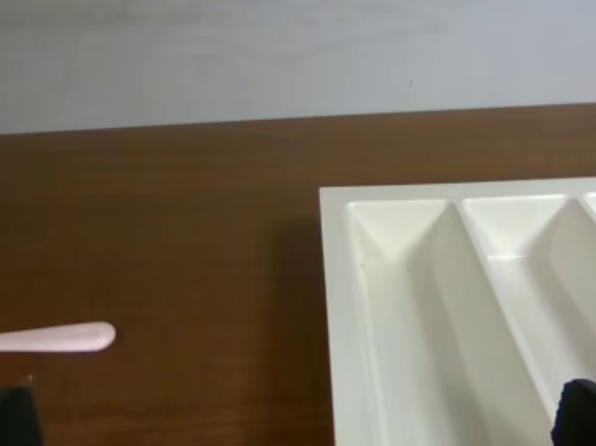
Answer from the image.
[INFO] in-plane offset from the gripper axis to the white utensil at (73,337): Left by 143 mm and down by 144 mm
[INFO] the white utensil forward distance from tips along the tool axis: 202 mm
